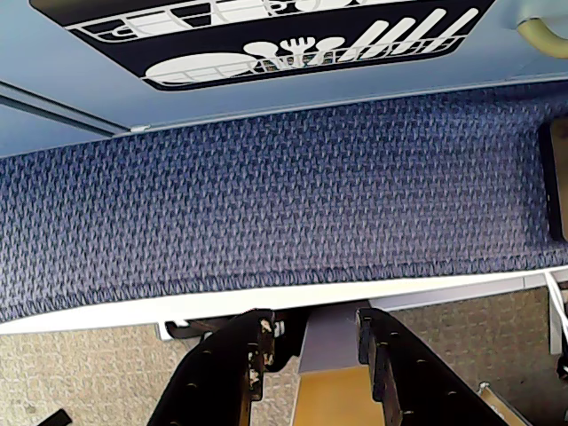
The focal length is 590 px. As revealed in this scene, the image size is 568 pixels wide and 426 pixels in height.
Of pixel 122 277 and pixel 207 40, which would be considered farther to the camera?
pixel 122 277

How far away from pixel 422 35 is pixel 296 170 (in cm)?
12.8

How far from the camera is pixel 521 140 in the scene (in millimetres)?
343

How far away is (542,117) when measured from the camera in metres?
0.343

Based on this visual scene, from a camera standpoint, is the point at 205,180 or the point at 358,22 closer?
the point at 358,22

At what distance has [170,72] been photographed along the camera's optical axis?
0.252 metres

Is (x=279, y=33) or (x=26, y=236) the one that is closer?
(x=279, y=33)

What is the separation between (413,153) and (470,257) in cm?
7.3

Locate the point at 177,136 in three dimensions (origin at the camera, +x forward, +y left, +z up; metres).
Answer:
(0.344, 0.076, 0.044)

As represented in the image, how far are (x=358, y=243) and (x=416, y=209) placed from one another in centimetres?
4.1

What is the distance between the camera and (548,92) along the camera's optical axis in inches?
13.40

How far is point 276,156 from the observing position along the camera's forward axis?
0.345 meters

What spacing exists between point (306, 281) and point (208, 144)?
101 millimetres

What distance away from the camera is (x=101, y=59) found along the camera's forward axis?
0.224 metres

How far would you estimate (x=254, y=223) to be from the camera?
1.146ft

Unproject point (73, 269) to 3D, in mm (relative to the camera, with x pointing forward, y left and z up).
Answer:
(354, 144, -37)

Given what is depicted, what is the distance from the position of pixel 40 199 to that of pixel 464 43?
0.261 m

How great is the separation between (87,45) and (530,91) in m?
0.252

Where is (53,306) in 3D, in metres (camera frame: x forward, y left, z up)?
(0.355, 0.157, -0.061)

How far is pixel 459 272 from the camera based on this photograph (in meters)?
0.352

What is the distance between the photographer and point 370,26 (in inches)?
8.84
